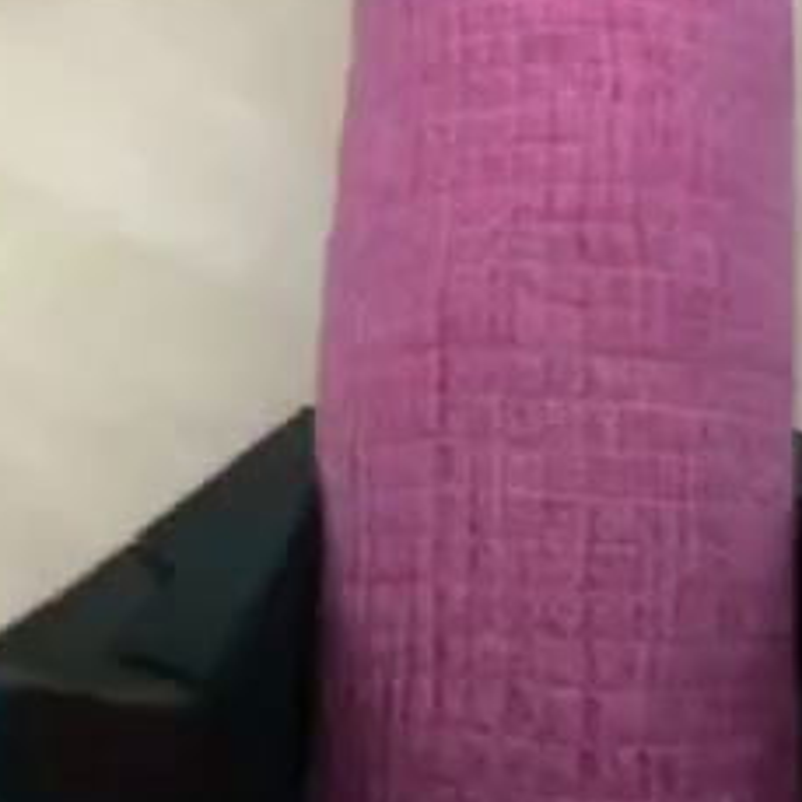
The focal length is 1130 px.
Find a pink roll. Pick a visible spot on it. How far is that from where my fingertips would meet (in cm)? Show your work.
Where the fingertips would meet: pixel (516, 438), depth ≈ 10.9 cm
Pink roll: pixel (558, 337), depth ≈ 7.5 cm
Ahead = object depth - fingertip depth = 7.5 - 10.9 = -3.4 cm
Right of the fingertips ≈ 0.0 cm
Down from the fingertips ≈ -1.2 cm
Distance = √(ahead² + right² + down²) = √((-3.4)² + 0.0² + (-1.2)²) = 3.6 cm
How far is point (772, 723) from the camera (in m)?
0.07
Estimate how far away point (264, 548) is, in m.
0.07
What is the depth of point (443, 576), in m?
0.07
